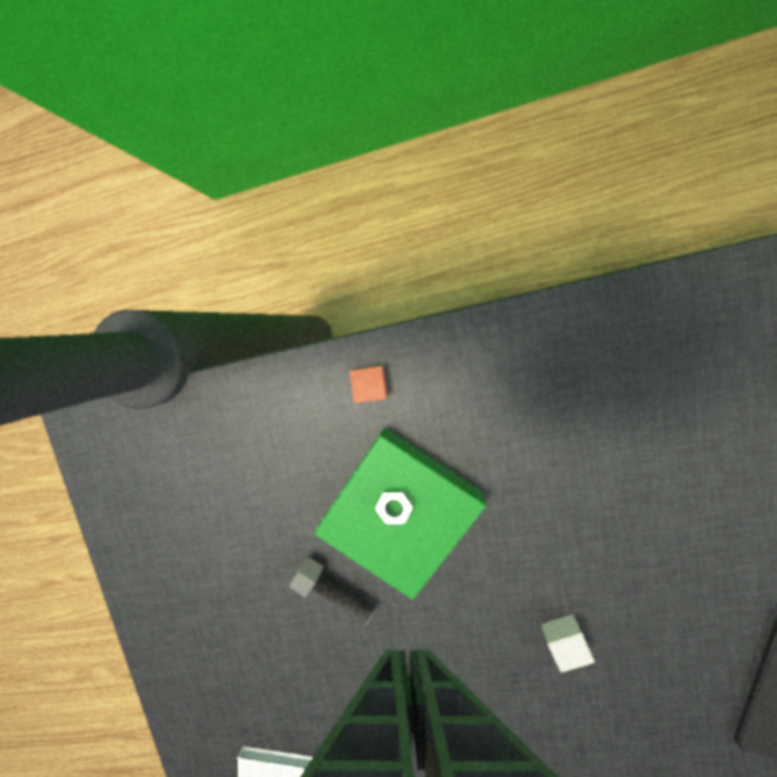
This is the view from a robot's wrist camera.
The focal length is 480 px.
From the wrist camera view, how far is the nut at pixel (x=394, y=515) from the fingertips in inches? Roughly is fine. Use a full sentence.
The nut at pixel (x=394, y=515) lies roughly 11in from the fingertips.
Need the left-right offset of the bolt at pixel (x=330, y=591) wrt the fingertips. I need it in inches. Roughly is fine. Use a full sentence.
In the left-right direction, the bolt at pixel (x=330, y=591) is displaced from the claw by 2in left.
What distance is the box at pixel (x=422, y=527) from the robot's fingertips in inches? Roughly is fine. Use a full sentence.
From the end effector fingertips to the box at pixel (x=422, y=527) it is 11in.
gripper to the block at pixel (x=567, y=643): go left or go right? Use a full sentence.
The lateral correction needed for the block at pixel (x=567, y=643) is to the right.
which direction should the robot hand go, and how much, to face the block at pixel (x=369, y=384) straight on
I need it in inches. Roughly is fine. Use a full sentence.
Lining up the fingers on the block at pixel (x=369, y=384) means moving them 0in left and 3in up.
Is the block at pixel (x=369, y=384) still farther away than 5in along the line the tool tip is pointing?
yep
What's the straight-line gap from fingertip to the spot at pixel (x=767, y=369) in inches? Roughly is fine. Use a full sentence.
The gap between the jaw tips and the spot at pixel (x=767, y=369) is about 16in.
